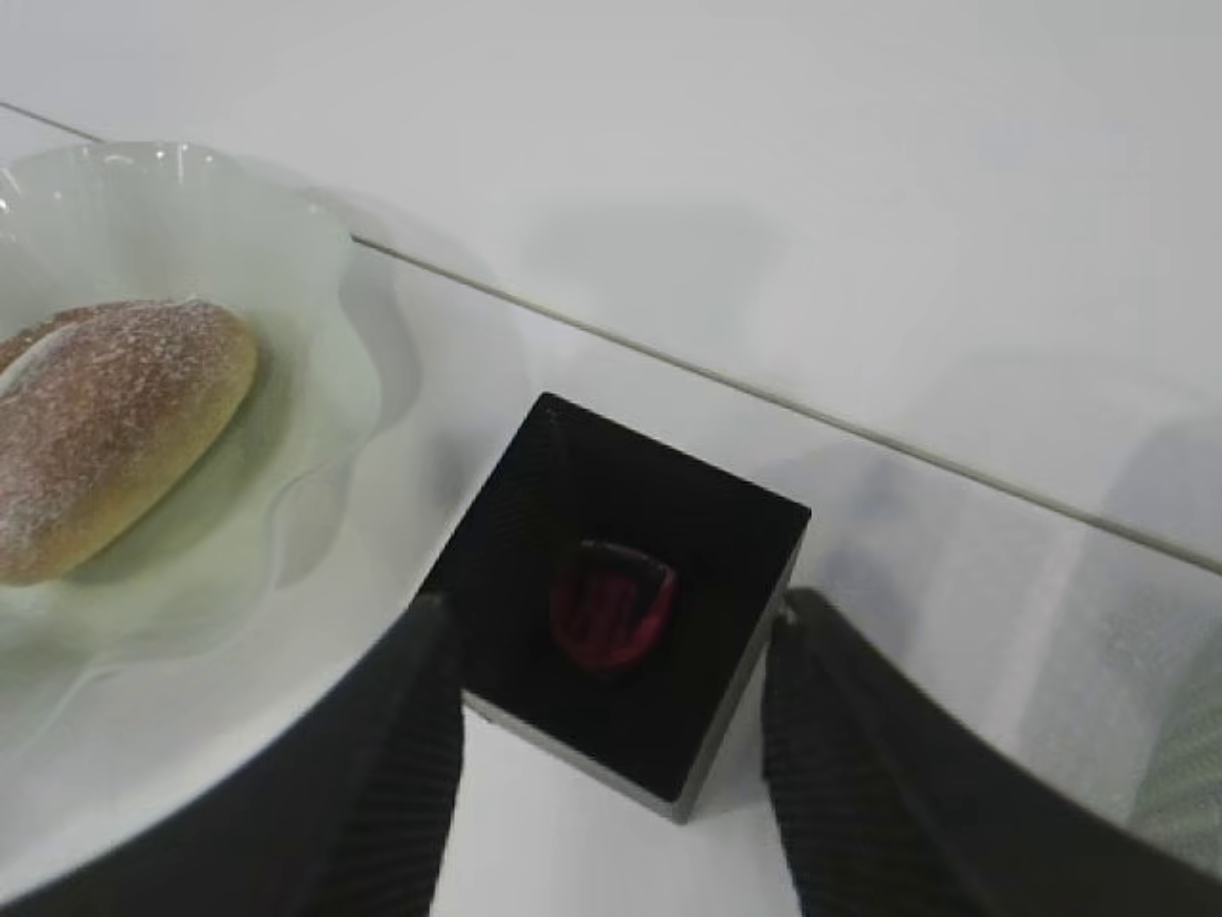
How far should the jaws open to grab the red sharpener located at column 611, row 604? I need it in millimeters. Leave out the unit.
38
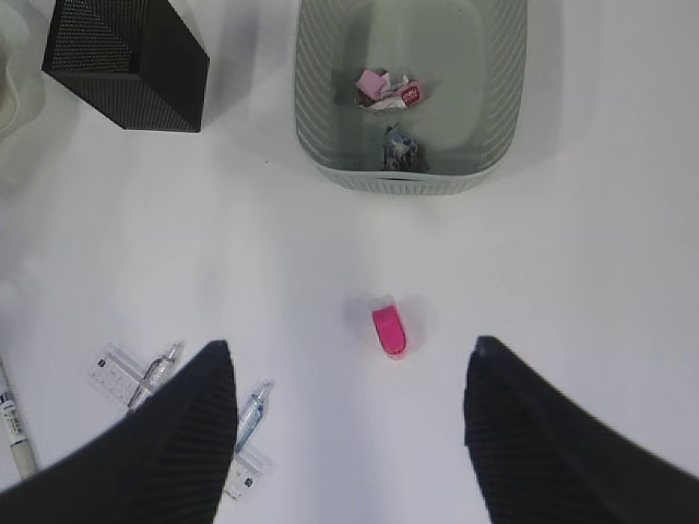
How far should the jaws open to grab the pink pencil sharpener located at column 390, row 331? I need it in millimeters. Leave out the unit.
19
